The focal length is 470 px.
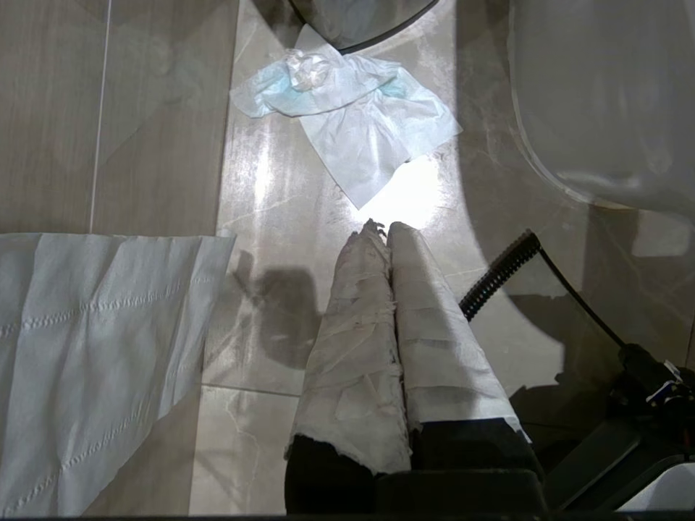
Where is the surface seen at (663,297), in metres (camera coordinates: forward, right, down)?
(0.582, 0.394, 0.047)

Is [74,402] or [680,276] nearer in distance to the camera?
[74,402]

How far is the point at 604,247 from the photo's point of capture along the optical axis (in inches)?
22.79

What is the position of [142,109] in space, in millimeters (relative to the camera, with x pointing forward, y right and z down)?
(366, -162, -119)

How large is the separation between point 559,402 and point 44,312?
24.05 inches

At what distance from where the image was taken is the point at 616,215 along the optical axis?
1.894ft

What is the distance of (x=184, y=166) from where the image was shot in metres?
0.46

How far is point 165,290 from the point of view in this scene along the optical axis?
0.20 m

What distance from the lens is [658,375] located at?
0.44 m

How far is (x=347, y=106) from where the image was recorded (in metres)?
0.57

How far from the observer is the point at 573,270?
0.58m

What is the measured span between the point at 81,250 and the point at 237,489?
553 millimetres

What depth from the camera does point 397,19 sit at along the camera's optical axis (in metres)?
0.55

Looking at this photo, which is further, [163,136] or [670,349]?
[670,349]

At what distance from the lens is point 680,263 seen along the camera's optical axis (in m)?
0.58

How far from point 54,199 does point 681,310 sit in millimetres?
676

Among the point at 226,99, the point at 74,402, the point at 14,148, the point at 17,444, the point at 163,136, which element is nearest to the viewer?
the point at 17,444

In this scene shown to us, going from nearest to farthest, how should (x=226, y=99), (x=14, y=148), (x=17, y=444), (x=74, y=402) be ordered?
1. (x=17, y=444)
2. (x=74, y=402)
3. (x=14, y=148)
4. (x=226, y=99)

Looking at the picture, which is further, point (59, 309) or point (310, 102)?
point (310, 102)

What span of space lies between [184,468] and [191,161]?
36.8 centimetres

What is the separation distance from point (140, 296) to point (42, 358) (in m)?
0.05

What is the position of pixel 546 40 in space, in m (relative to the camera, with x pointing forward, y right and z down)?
(0.497, 0.211, -0.233)

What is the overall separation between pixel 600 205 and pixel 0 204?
607 mm
